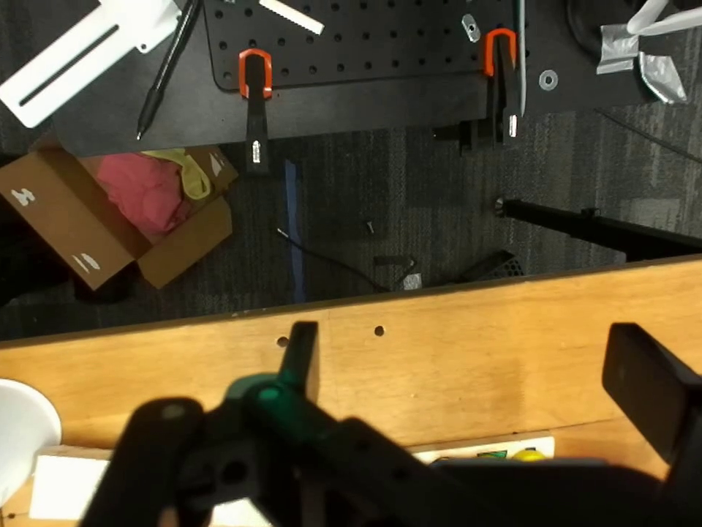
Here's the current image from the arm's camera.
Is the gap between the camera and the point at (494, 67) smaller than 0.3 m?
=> no
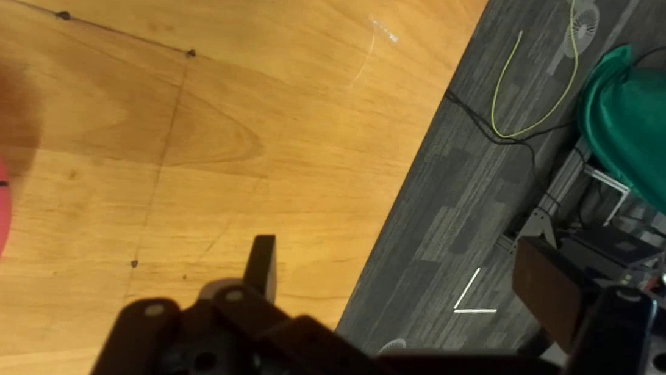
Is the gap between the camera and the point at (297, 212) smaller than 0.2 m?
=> no
